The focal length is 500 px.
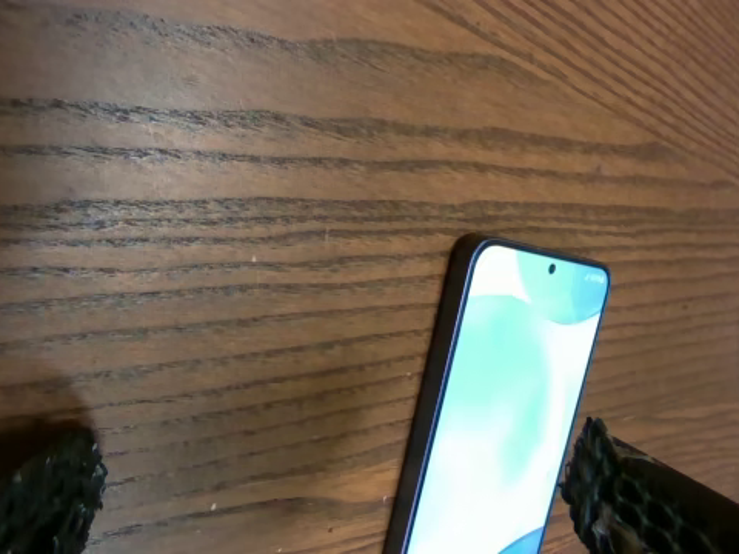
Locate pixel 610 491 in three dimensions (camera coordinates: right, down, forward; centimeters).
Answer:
(4.1, 3.6, 8.7)

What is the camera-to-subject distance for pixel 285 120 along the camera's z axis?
0.347ft

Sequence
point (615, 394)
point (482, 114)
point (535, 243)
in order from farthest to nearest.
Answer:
point (615, 394)
point (535, 243)
point (482, 114)

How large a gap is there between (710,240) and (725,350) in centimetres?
8.3

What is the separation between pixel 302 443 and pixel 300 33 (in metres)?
0.096

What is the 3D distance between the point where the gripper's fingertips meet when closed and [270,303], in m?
0.037

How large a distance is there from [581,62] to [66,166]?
0.499ft

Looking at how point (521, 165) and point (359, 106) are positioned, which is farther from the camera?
point (521, 165)

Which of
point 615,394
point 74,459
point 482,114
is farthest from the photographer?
point 615,394

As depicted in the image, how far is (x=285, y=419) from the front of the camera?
0.396 ft

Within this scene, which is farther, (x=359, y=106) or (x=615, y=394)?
(x=615, y=394)

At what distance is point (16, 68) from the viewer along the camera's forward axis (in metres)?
0.076

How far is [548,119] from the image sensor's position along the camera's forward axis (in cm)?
15.9

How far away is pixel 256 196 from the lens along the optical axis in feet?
0.345

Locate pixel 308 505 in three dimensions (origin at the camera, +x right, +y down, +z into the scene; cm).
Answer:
(-1.6, 6.0, 13.1)

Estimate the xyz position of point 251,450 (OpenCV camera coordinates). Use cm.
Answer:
(-2.8, 4.1, 11.7)

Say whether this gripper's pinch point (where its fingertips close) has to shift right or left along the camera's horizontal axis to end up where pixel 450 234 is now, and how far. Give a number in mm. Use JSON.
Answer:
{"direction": "right", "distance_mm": 29}

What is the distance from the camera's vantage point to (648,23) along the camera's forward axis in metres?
0.182

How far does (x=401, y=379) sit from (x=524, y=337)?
0.141ft

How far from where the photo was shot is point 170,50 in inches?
3.52

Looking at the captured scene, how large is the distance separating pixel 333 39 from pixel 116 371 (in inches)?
3.27

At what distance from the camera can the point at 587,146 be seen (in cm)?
17.4

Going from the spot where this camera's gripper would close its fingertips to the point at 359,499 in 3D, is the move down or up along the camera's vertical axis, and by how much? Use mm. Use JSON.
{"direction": "down", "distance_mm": 29}

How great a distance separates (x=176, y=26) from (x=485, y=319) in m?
0.105

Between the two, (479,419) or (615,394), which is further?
(615,394)

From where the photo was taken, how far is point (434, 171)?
0.134 metres

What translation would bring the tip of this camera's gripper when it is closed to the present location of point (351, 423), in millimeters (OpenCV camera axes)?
(2, 5, 39)
